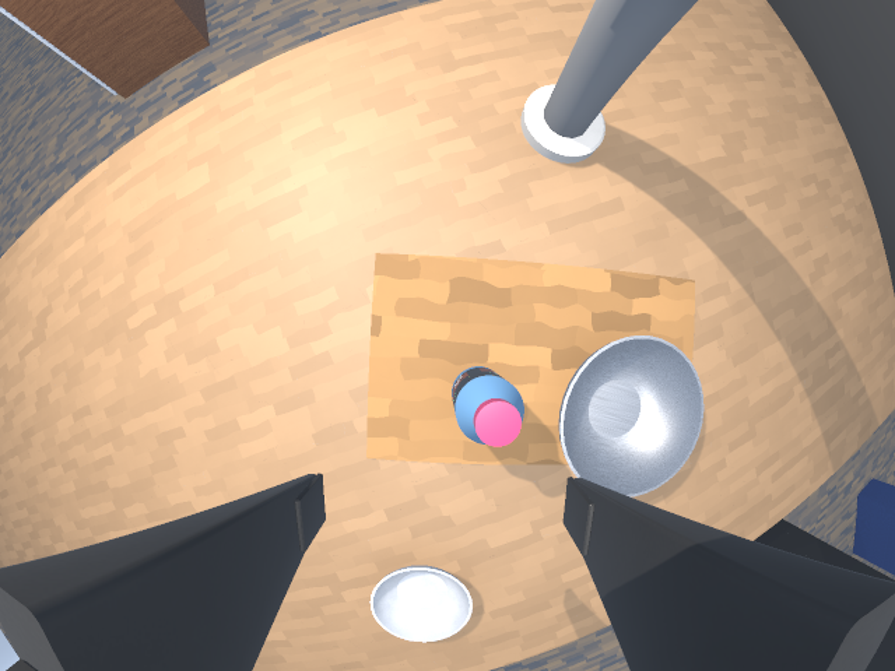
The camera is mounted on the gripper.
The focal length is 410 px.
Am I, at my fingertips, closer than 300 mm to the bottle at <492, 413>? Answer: yes
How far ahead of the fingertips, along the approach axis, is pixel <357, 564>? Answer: 282 mm
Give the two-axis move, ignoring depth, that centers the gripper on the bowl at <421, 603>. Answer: 28 mm to the left; 260 mm down
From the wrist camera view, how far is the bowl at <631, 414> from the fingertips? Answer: 346 mm
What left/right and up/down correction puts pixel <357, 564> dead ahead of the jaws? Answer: 98 mm to the left; 210 mm down
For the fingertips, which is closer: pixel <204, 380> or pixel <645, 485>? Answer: pixel <645, 485>
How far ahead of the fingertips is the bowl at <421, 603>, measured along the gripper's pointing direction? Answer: 279 mm
